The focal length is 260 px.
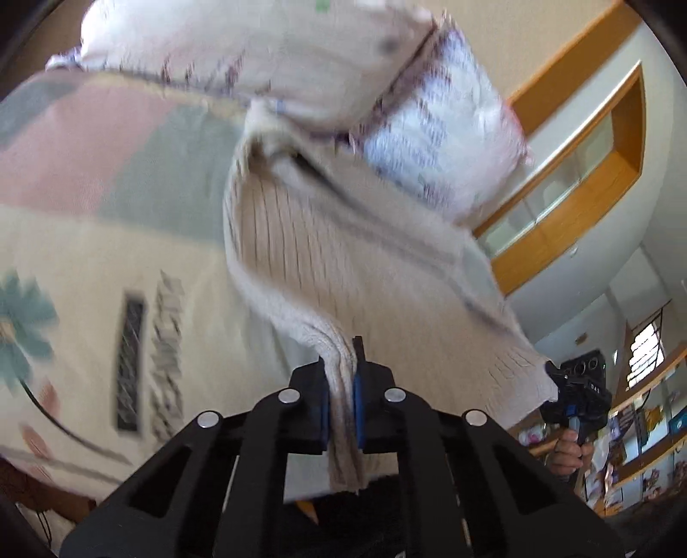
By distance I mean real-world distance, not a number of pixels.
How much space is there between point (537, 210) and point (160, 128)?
6.926 ft

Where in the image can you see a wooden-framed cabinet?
(601, 142)

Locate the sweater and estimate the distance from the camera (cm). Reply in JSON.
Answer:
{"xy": [344, 275], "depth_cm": 22.9}

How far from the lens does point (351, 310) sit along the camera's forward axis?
0.21 metres

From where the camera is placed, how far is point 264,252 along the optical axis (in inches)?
7.16

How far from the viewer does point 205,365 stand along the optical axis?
0.382 ft

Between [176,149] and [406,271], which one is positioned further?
[406,271]

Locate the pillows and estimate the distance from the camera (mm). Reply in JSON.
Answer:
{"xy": [301, 56], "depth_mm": 261}

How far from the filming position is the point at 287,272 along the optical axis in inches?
7.30

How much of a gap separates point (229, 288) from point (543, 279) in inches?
124.86

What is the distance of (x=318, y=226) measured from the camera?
9.66 inches

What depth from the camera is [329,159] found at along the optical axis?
35.5 centimetres

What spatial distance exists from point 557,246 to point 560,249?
32 millimetres

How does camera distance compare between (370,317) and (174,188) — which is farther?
(370,317)

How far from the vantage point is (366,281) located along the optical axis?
0.24m

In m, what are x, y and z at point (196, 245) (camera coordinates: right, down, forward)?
(-0.094, -0.024, 0.152)

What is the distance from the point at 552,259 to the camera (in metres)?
1.51

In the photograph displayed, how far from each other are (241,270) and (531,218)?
6.806ft

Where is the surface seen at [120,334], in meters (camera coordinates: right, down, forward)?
(-0.107, 0.025, 0.093)

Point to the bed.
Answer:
(86, 241)

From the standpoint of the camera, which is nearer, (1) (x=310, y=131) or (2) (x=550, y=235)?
(1) (x=310, y=131)
